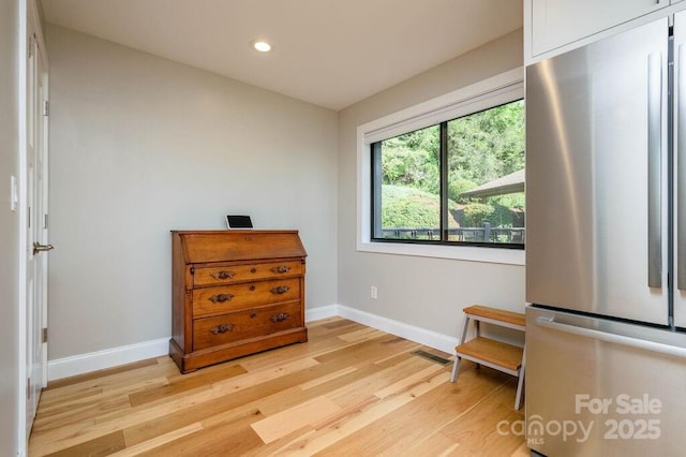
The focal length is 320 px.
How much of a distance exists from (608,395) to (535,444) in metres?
0.43

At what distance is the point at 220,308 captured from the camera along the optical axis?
246 cm

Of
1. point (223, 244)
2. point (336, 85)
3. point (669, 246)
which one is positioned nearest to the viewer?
point (669, 246)

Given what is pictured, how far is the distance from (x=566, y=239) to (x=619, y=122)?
1.57 ft

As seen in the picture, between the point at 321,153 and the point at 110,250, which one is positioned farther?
the point at 321,153

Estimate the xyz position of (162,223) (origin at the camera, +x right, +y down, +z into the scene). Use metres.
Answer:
(-1.46, -0.04, 2.63)

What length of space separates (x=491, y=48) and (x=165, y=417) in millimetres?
3187

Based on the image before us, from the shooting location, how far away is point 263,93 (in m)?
3.20

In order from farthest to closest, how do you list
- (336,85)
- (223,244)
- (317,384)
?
1. (336,85)
2. (223,244)
3. (317,384)

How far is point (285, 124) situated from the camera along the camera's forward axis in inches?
133

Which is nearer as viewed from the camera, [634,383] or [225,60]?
[634,383]

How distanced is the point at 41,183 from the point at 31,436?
1424 mm

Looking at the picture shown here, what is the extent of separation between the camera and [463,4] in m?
2.00

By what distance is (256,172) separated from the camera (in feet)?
10.4

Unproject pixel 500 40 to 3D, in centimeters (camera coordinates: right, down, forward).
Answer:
(113, -135, 233)

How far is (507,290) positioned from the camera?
229 centimetres

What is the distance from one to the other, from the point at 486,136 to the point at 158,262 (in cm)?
279

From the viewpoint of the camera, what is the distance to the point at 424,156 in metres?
3.03

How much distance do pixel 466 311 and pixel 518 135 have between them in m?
1.32

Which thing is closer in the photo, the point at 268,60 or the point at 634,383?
the point at 634,383

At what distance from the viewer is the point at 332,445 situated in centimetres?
155

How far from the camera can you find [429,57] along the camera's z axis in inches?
103

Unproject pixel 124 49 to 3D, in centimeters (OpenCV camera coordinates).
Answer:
(-165, -135, 246)
